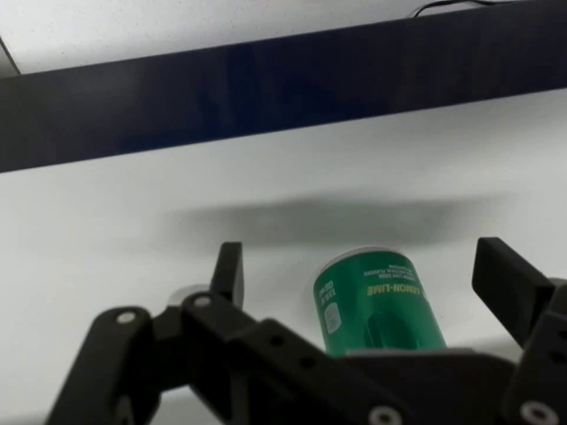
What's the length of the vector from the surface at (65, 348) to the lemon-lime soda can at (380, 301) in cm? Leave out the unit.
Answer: 18.8
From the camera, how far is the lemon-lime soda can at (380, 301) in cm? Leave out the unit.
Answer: 20.3
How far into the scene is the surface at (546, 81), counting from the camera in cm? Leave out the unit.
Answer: 17.3
